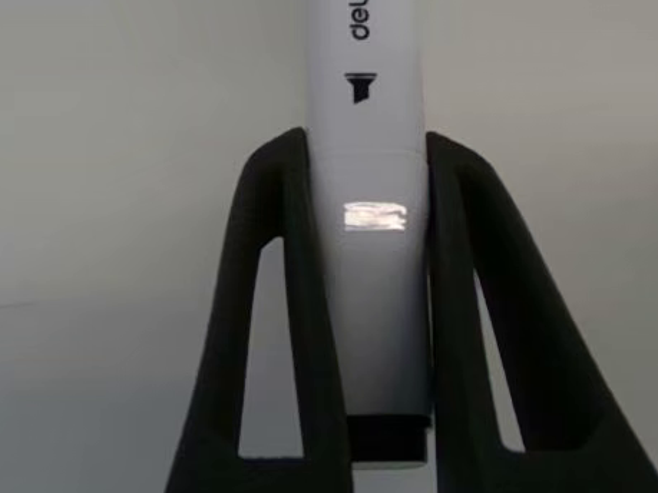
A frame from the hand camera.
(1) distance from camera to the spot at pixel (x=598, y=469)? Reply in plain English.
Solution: The camera is separated from the spot at pixel (x=598, y=469) by 8.1 cm.
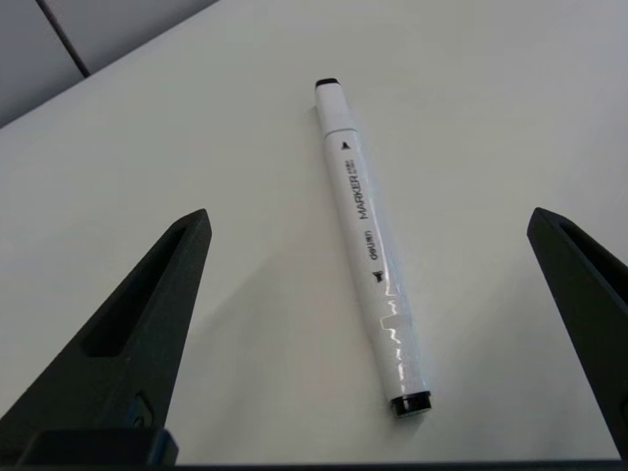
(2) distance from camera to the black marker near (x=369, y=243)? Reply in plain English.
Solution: The camera is separated from the black marker near (x=369, y=243) by 15.6 cm.
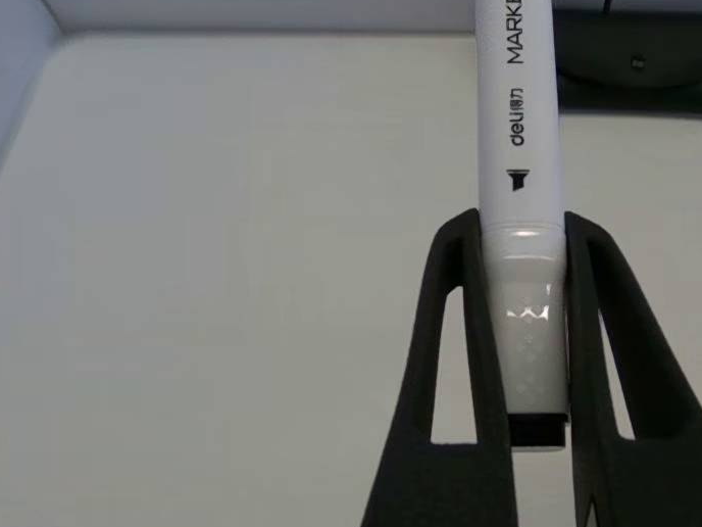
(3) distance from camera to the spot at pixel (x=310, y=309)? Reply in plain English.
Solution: The camera is separated from the spot at pixel (x=310, y=309) by 39.8 cm.
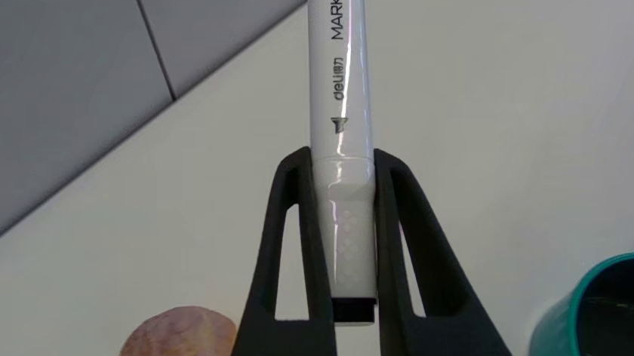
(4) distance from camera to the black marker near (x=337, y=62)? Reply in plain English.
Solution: The camera is separated from the black marker near (x=337, y=62) by 12.7 cm.
